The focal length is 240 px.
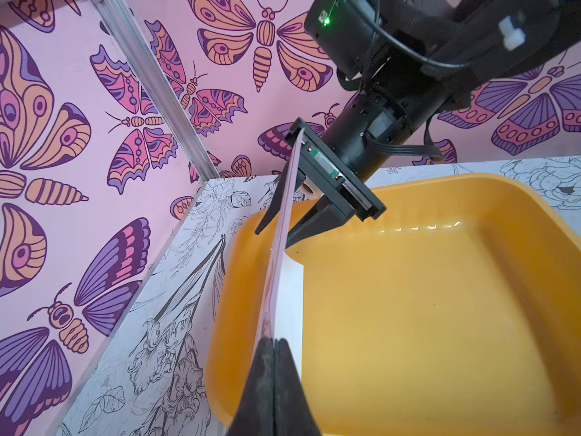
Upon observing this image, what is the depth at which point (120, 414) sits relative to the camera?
0.31 metres

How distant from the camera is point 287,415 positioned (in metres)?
0.06

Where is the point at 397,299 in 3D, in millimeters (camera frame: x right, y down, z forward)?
(129, 93, 310)

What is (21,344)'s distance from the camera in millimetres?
307

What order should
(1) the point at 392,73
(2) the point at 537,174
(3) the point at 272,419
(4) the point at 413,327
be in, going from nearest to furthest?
(3) the point at 272,419
(1) the point at 392,73
(4) the point at 413,327
(2) the point at 537,174

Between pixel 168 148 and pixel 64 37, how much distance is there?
8.97 inches

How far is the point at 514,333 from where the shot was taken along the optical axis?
0.859ft

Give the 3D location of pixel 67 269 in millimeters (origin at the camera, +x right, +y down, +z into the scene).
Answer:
(-345, 75, 356)

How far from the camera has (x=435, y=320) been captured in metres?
0.29

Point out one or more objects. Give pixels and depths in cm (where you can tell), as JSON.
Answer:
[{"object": "yellow tray", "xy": [428, 302], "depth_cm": 30.0}, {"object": "menu", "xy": [279, 245]}]

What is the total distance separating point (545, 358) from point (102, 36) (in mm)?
724

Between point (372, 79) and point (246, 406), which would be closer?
point (246, 406)

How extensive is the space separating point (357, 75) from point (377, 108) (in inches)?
1.78

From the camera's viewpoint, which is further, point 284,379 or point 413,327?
point 413,327

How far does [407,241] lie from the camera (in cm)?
35.5

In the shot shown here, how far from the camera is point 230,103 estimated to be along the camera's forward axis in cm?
49.3

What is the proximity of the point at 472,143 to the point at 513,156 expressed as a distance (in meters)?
0.07

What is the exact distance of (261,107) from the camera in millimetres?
484
